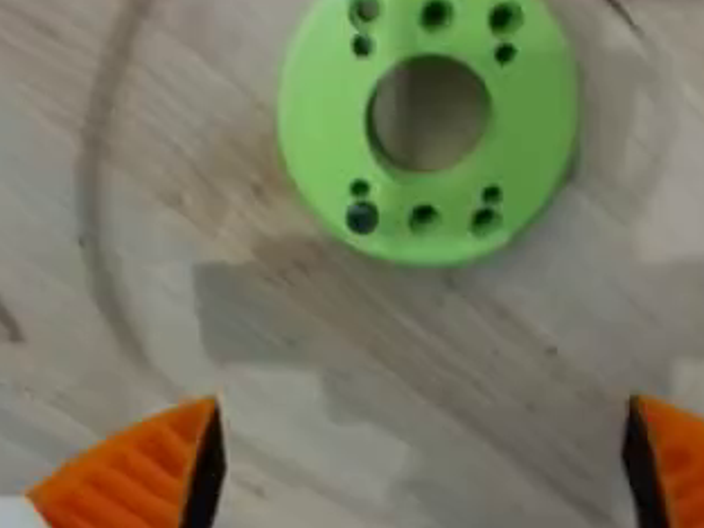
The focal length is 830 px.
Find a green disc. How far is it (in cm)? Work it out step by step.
Position in the image: (423, 217)
Edges: (280, 127), (576, 127)
Size in pixels = 576 - 280 = 296 px
Actual size ≈ 8.6 cm
Depth = focal length * actual size / size in pixels = 830 * 8.6 / 296 = 24.1 cm
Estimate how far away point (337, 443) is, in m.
0.313
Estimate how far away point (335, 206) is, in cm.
24.9
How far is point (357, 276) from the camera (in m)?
0.281
